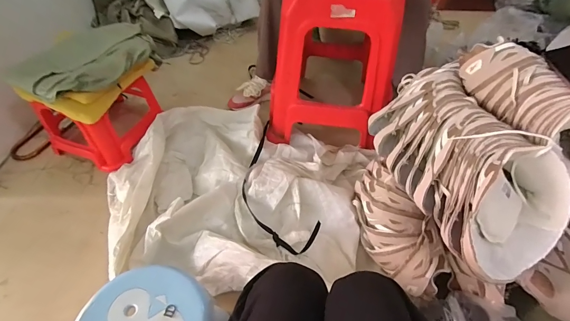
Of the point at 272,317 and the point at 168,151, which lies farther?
the point at 168,151

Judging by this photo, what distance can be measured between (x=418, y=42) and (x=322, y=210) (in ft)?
1.994

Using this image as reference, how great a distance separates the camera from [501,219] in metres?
0.520

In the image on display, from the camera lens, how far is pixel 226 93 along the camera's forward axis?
1446 millimetres

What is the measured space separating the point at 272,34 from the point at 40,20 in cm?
84.9

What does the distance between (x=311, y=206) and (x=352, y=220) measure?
11.4cm

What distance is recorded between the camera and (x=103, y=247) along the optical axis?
854 mm

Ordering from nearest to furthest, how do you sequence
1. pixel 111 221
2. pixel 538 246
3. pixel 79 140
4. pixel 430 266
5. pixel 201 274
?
pixel 538 246
pixel 430 266
pixel 201 274
pixel 111 221
pixel 79 140

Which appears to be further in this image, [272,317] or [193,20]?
[193,20]

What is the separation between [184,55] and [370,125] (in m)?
0.990

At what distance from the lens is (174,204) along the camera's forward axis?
31.45 inches

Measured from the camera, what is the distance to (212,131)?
1.084 meters

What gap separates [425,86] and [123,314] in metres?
0.773

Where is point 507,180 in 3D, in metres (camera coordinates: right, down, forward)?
(0.395, 0.035, 0.559)

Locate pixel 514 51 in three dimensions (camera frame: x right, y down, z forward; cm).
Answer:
(47.0, -22.3, 64.5)

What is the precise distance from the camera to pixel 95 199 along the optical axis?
36.34 inches

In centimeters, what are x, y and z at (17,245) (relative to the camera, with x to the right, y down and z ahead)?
(-69.1, 21.9, 81.4)

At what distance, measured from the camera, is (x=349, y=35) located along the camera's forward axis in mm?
1365

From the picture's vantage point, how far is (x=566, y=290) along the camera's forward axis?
0.531 metres

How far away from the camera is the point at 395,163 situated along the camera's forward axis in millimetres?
724

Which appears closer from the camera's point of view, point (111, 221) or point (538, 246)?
point (538, 246)

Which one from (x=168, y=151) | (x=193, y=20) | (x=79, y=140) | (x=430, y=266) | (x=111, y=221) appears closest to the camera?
(x=430, y=266)

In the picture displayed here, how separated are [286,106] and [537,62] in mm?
618
